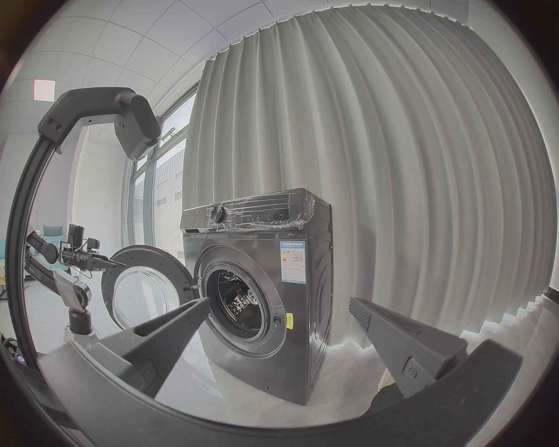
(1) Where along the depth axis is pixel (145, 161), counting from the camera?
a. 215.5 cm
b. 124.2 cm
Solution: a. 215.5 cm
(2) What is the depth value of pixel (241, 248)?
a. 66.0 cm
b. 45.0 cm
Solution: b. 45.0 cm
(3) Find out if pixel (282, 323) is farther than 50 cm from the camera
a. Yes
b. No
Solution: b. No
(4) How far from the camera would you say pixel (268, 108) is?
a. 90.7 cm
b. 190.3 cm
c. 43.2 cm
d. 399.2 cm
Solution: a. 90.7 cm
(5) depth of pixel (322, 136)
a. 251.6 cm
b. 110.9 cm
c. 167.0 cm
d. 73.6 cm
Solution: d. 73.6 cm
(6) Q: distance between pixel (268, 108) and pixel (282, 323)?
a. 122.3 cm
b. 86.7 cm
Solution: a. 122.3 cm
